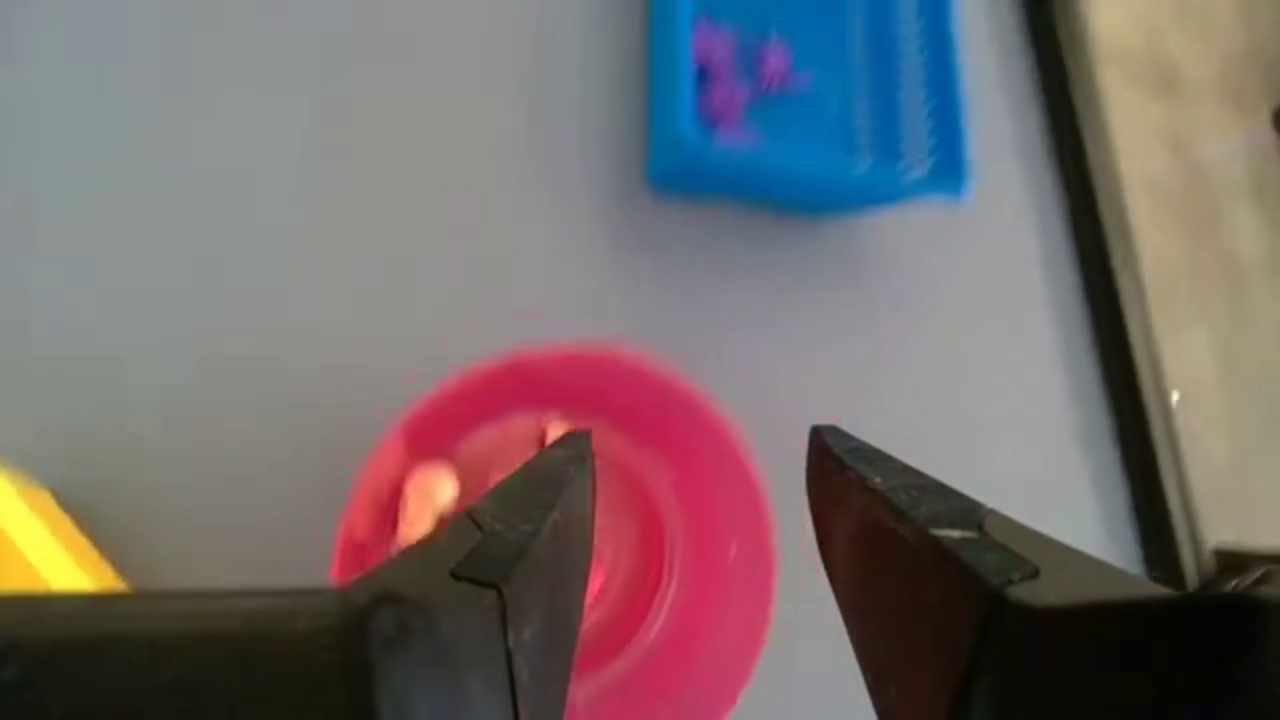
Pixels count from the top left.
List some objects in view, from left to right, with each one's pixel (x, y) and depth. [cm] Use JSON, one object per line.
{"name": "small orange object", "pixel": [431, 493], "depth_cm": 18.8}
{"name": "pink bowl", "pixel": [681, 595], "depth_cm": 21.6}
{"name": "purple toy", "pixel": [715, 53], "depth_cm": 26.3}
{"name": "purple toy", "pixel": [725, 103], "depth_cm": 26.1}
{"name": "purple toy", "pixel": [777, 73], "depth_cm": 27.2}
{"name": "blue plastic basket", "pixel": [879, 121], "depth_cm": 26.1}

